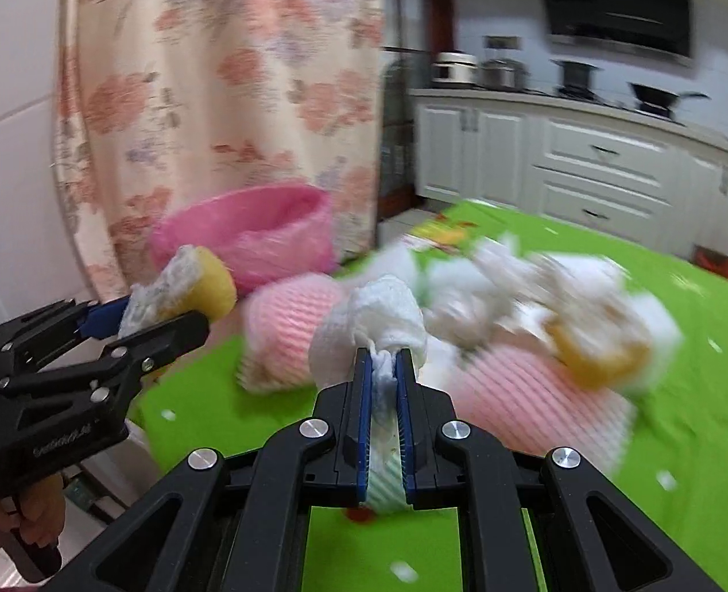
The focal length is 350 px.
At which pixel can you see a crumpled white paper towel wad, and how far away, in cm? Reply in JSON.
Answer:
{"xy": [369, 326], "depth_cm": 12.7}

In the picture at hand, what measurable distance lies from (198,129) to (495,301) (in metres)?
0.539

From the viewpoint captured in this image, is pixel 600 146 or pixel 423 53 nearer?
pixel 600 146

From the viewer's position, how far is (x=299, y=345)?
249 mm

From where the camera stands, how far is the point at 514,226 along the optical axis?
0.502 m

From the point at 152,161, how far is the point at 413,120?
6.925ft

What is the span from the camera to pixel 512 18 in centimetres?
160.3

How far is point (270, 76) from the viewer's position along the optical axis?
0.518 meters

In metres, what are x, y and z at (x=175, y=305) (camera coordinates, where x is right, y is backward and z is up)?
(-0.086, -0.146, -0.005)

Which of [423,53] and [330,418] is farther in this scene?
[423,53]

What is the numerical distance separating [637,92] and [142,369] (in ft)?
6.710

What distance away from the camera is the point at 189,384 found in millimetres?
289

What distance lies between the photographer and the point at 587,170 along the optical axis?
136.4cm

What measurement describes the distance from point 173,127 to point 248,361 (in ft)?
1.460

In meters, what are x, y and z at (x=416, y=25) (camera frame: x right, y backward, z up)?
(0.338, -1.865, 1.826)

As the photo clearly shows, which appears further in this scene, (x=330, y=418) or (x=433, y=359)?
(x=433, y=359)

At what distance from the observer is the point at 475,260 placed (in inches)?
11.00

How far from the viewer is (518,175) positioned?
5.404 feet
